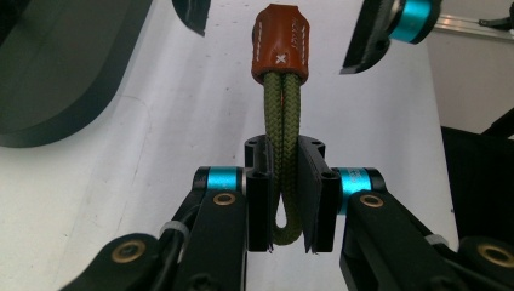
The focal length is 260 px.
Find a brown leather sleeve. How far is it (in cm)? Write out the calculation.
Location: (280, 28)
Edge pixels: (253, 43), (308, 45)
Apparent span = √((308 - 253)² + (45 - 43)²) = 55 px
True span ≈ 2.0 cm
Distance from the camera = focal length × true span / apparent span = 260 × 2.0 / 55 = 9.5 cm
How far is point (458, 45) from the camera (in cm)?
92.3
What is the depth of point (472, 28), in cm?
94.7
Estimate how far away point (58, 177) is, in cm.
22.0
